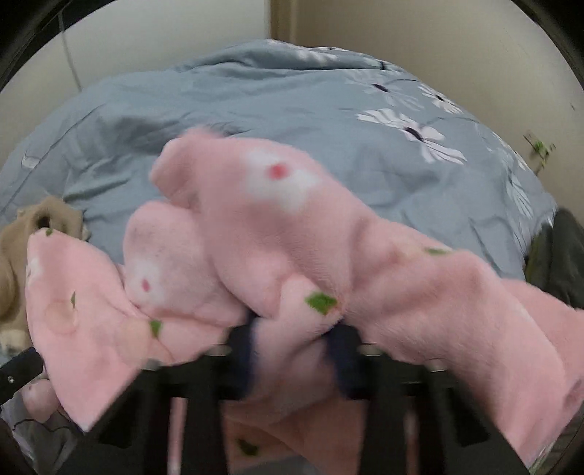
The estimated depth of point (189, 96) from the camera is 31.9 centimeters.
The estimated depth of point (198, 369) from the camera is 6.6 centimeters.
The estimated depth of point (404, 296) from the camera is 8.8 centimeters.
